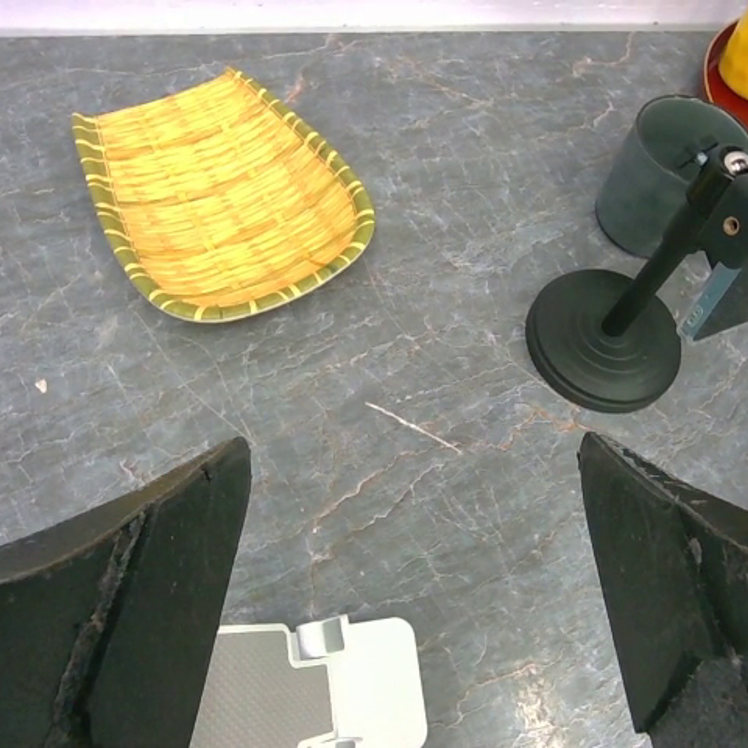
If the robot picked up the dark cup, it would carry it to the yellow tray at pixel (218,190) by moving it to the left in the frame.
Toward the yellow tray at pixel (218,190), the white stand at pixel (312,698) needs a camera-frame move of 0.10m left, 0.28m up and 0.18m forward.
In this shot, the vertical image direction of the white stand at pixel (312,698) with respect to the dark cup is down.
